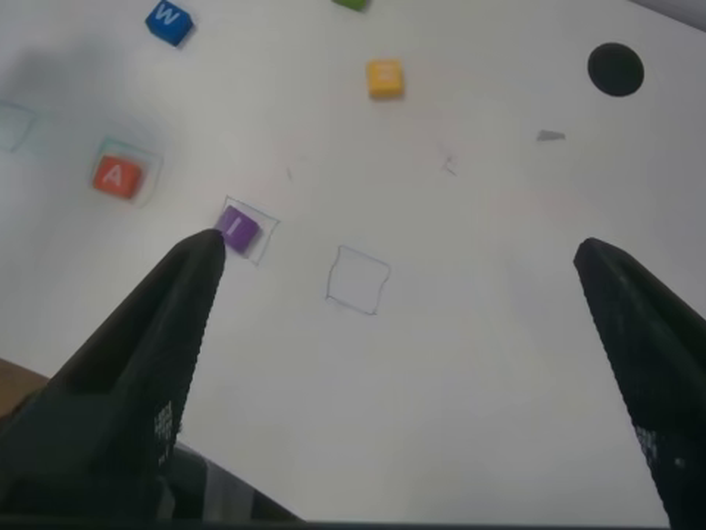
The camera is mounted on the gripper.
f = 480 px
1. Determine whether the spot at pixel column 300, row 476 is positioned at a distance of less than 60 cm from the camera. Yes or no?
Yes
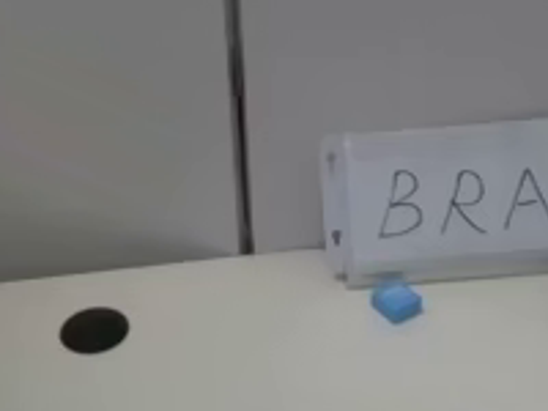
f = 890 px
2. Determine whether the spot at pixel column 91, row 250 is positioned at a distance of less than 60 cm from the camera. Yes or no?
No
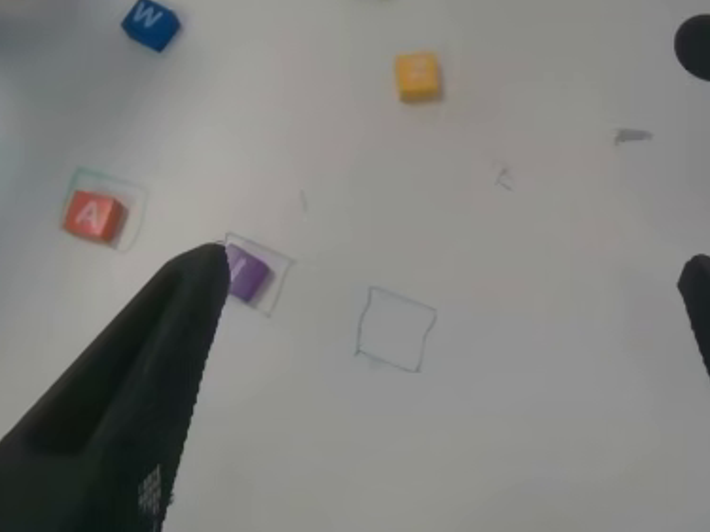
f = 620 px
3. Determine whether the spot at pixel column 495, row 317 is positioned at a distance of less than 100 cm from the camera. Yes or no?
Yes
